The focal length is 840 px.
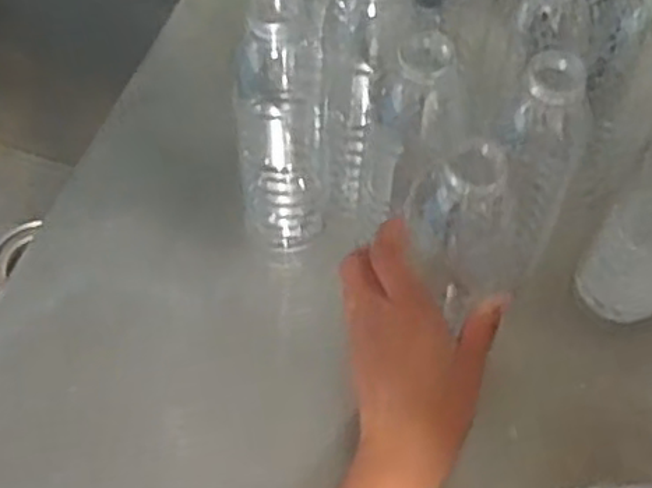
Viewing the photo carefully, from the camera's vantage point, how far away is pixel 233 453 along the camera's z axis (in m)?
0.551

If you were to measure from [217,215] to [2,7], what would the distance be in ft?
1.415

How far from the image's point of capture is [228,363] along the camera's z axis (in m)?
0.588

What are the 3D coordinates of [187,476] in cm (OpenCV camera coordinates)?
(-8.8, 14.9, 53.8)

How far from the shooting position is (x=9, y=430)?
1.754 ft

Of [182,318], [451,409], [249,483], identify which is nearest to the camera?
[451,409]

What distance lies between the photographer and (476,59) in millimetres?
518

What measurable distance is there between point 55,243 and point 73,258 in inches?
0.71

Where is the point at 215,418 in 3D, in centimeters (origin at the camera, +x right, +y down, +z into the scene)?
(-7.4, 11.8, 56.4)

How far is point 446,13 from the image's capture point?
0.513m

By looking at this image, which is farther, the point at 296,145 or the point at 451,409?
the point at 296,145

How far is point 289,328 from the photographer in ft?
1.953

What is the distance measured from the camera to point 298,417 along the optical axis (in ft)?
1.855

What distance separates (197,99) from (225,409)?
251 mm

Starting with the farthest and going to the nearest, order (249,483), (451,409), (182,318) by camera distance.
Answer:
(182,318), (249,483), (451,409)

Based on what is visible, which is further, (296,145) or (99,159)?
(99,159)

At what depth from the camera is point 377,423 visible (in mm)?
442

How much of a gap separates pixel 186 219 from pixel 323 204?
0.110m

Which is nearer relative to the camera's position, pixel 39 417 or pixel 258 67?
pixel 258 67

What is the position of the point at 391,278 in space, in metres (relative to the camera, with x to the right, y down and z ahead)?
(0.037, 0.019, 0.468)

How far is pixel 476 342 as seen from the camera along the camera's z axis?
473mm

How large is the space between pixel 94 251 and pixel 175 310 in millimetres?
75

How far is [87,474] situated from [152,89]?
0.308 meters
